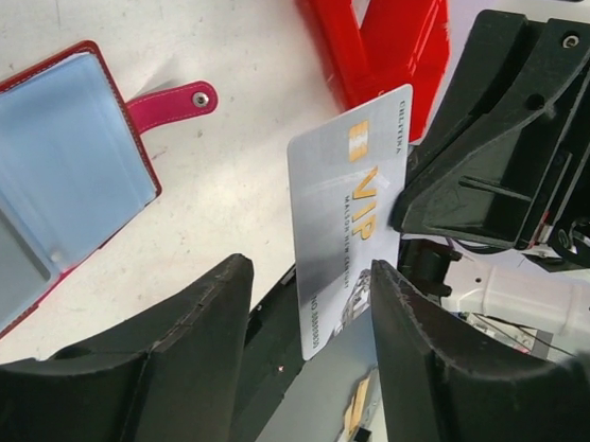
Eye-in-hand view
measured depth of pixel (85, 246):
27 centimetres
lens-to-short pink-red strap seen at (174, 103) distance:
29 centimetres
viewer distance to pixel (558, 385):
3 centimetres
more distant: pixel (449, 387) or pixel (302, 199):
pixel (302, 199)
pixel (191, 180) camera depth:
34 centimetres
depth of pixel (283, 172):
46 centimetres
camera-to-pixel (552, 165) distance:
20 centimetres
